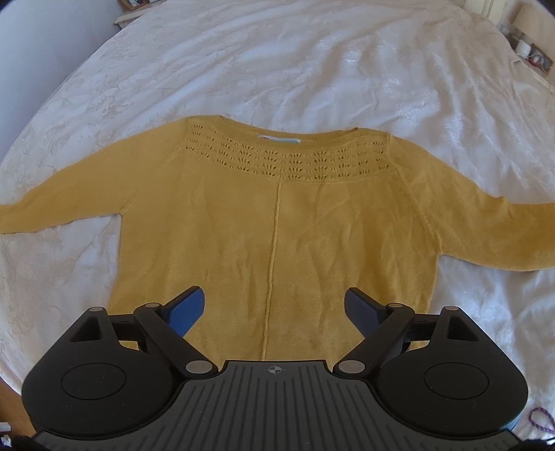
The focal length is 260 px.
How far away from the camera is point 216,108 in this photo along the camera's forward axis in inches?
13.97

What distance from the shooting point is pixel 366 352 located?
0.219 ft

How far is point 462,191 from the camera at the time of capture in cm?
28.3

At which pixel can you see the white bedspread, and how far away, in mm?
(277,69), 394 mm

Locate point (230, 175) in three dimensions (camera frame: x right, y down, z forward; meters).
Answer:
(-0.054, -0.071, 0.306)

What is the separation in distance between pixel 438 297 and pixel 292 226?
0.18 meters

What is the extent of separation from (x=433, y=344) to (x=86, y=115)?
596 mm

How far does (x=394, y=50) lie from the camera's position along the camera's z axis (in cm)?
42.6

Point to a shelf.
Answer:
(530, 56)

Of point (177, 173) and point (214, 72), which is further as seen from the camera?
point (214, 72)

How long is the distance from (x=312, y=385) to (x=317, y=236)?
224mm

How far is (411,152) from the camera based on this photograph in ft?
1.00

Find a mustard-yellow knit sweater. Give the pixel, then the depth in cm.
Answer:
[274,222], 28.1 cm

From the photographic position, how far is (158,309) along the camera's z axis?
96 mm

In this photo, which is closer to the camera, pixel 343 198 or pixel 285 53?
pixel 343 198

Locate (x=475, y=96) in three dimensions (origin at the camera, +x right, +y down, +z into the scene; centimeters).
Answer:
(43.3, -29.6, 36.9)

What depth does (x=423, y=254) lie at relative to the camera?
0.26m

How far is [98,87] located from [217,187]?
44.0 centimetres

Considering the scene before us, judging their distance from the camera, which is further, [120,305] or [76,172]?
[76,172]

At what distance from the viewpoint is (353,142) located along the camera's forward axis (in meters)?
0.32
